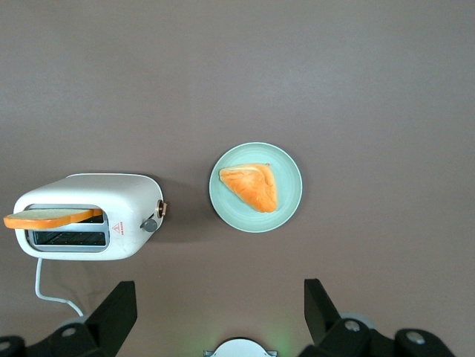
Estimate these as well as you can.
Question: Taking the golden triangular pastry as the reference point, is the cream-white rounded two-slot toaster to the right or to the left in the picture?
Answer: Left.

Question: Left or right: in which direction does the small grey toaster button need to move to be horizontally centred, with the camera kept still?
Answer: Right.

